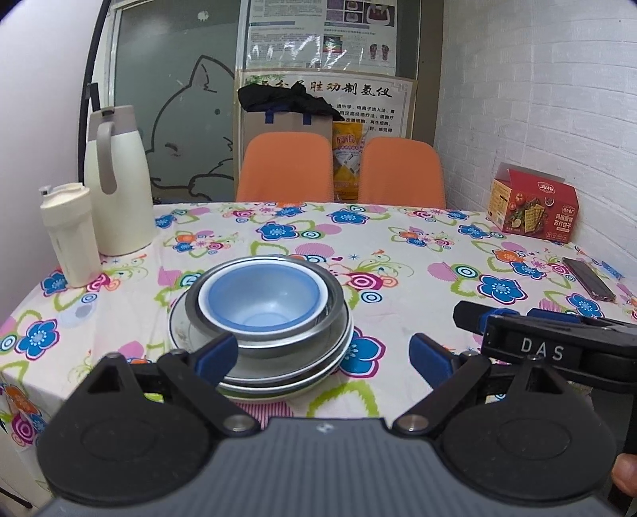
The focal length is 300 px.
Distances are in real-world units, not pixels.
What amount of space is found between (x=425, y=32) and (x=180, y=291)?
1.70 meters

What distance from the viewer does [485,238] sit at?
1.934 ft

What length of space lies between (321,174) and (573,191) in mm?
846

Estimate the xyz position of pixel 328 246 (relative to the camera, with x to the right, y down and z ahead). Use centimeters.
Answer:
(0.0, -2.9, 49.8)

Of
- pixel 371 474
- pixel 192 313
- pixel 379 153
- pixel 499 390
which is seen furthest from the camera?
pixel 379 153

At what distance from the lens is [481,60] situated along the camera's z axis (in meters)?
0.92

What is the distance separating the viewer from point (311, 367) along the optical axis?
0.714 feet

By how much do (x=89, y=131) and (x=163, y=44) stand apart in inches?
55.74

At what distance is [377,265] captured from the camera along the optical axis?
45.2 cm

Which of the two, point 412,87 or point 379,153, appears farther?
point 412,87

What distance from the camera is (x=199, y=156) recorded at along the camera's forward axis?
1497mm

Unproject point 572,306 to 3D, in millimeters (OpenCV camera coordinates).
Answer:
(400, 68, 361)

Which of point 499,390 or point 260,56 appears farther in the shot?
point 260,56

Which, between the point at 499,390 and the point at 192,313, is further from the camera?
the point at 192,313

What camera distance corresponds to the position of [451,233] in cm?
59.6

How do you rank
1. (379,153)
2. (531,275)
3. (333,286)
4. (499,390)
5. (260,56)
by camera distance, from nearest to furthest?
(499,390) < (333,286) < (531,275) < (379,153) < (260,56)

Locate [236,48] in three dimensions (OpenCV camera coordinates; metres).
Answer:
(-0.484, -1.135, 1.202)

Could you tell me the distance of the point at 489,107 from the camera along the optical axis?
3.091 ft

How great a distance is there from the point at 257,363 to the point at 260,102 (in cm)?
130.4

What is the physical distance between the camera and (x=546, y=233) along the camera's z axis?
606 millimetres

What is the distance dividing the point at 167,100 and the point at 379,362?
5.724ft

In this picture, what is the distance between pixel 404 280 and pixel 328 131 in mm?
1101

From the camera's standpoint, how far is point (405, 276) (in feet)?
1.40
